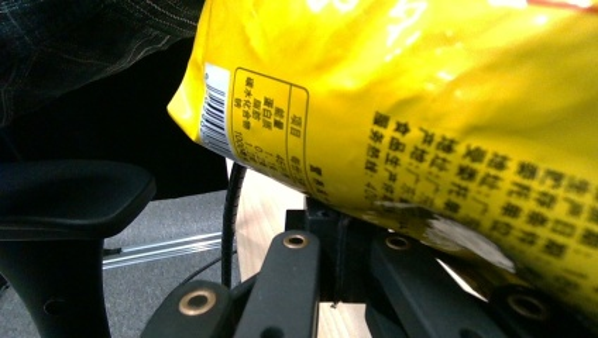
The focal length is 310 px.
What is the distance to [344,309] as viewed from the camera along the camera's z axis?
0.205 m

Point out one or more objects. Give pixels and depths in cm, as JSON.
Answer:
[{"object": "black chair", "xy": [69, 193], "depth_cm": 24.7}]

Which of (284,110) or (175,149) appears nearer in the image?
(284,110)

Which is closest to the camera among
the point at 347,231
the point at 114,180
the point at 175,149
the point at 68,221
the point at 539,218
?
the point at 539,218

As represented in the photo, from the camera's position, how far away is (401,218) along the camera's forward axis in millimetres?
73

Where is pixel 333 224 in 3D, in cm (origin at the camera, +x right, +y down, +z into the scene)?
(0.9, 1.5, 8.2)

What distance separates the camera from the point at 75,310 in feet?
1.034

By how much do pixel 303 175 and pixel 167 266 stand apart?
3.759 feet

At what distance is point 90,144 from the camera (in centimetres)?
93.4

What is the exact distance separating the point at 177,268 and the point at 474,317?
1.162 meters

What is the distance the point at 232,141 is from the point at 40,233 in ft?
0.717

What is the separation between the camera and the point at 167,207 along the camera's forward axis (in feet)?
4.468

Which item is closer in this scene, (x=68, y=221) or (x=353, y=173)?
(x=353, y=173)

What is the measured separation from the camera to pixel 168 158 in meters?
1.040

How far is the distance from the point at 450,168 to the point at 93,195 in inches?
10.72

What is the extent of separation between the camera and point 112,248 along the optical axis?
3.825 feet

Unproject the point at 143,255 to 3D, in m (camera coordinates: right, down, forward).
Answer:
(-0.571, 0.319, 1.121)

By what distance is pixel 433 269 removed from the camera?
6.7 centimetres
